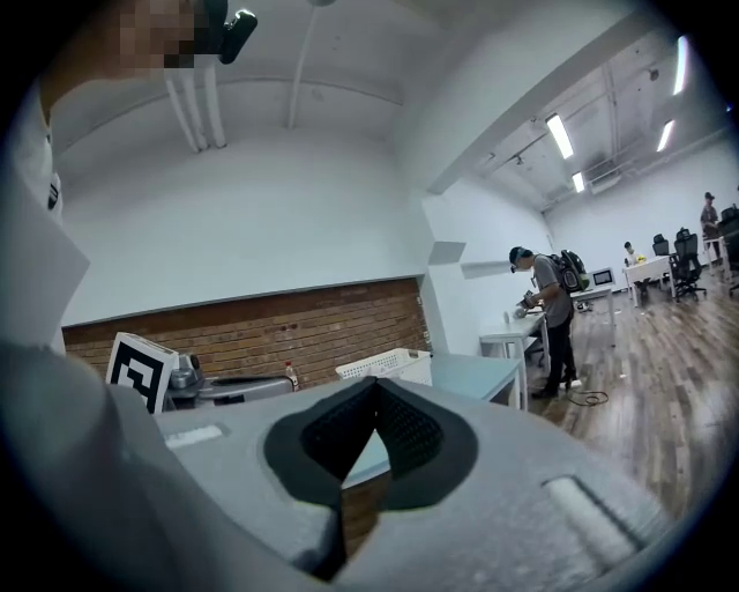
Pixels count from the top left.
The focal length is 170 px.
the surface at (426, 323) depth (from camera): 1.52 metres
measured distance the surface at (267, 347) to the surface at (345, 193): 1.30 metres
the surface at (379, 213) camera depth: 1.40 metres
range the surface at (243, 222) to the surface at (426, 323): 1.64 metres
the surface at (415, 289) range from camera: 1.55 metres
